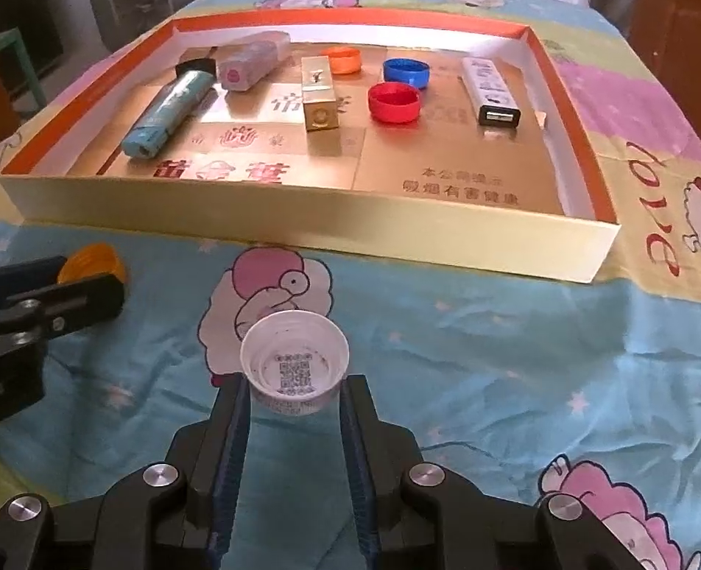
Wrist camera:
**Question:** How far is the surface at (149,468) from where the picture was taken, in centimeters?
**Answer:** 7.6

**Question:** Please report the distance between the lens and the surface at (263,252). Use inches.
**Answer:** 7.3

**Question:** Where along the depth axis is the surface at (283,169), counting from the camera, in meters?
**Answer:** 0.220

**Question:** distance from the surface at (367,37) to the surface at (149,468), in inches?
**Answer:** 13.3

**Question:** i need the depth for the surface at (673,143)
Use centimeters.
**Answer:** 25.4

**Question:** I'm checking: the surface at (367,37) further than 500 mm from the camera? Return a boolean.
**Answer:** False

